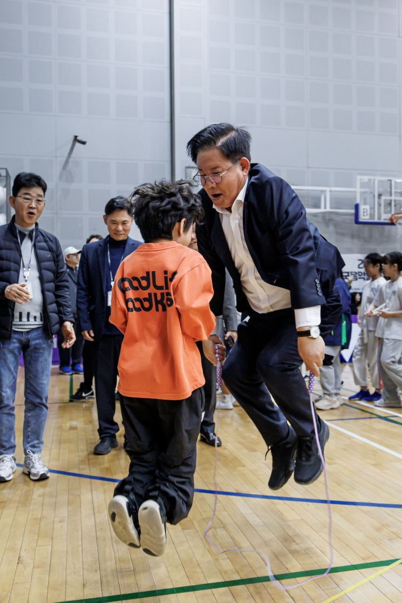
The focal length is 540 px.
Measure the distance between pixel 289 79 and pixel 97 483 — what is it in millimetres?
9146

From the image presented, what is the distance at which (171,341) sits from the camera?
200cm

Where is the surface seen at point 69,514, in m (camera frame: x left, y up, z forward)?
(0.69, -1.11, 2.81)

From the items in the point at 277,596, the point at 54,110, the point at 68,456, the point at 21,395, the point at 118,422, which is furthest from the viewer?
the point at 54,110

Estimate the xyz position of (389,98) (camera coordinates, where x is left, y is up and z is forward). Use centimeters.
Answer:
(-380, 409, 1083)

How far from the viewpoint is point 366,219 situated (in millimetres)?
10258

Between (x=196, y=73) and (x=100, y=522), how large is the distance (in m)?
8.82

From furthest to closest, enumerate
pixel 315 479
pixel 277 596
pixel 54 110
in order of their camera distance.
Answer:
pixel 54 110, pixel 315 479, pixel 277 596

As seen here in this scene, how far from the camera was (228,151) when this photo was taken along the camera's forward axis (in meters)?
2.26

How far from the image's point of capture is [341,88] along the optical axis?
10.6 metres

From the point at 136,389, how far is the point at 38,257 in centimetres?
163

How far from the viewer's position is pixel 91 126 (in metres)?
9.45

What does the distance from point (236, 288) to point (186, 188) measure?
2.13 ft

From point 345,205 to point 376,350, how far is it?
17.0 feet

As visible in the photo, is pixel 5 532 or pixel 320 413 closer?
pixel 5 532

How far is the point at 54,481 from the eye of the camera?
3.34 m

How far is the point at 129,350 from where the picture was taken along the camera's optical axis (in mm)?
2066

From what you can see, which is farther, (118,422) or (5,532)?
(118,422)

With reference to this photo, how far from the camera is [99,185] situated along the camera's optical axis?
31.2 ft

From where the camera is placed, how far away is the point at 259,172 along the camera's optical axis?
2.37m

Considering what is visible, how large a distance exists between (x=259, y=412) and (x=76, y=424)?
2.83 meters

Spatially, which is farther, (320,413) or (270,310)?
(320,413)

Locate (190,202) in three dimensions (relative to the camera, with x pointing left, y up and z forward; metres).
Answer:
(0.04, 0.39, 2.12)
